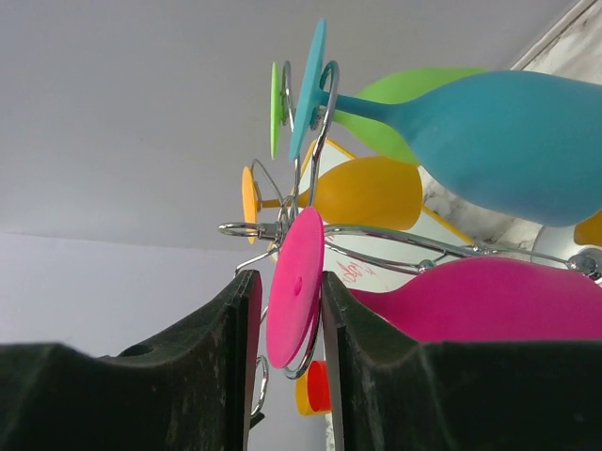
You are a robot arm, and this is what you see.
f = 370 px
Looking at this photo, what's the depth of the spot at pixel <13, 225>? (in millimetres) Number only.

925

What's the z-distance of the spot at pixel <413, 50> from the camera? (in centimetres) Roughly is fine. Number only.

48

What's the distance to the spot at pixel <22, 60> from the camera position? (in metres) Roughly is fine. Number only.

0.45

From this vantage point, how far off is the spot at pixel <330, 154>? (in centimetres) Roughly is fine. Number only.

51

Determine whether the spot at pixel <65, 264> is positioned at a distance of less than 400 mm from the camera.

no

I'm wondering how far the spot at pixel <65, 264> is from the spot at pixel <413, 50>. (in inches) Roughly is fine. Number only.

40

